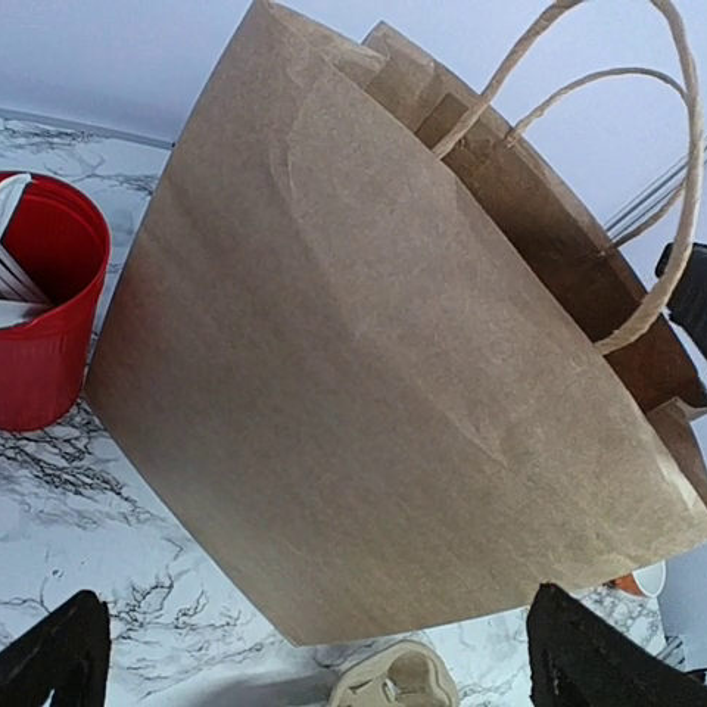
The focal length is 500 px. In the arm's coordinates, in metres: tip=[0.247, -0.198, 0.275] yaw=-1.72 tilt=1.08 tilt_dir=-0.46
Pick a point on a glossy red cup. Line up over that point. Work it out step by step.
Glossy red cup: at (25, 339)
Going straight down, the gripper lands at: (127, 627)
Offset right in the image ~ -0.093 m
Offset up in the image ~ 0.128 m
Image right, in the arm's axes = (cos(yaw), sin(yaw)) = (cos(-1.72), sin(-1.72)) = (-0.149, -0.989)
Image up, in the arm's axes = (-sin(yaw), cos(yaw)) = (0.989, -0.149)
Move = offset right * image right + offset up * image up = -0.093 * (-0.149, -0.989) + 0.128 * (0.989, -0.149) = (0.140, 0.073) m
New position = tip + move = (0.247, -0.198) + (0.140, 0.073) = (0.387, -0.125) m
Length of the move = sqrt(0.140**2 + 0.073**2) = 0.158 m
Lined up already (within 0.02 m)? 0.158 >= 0.02, so no
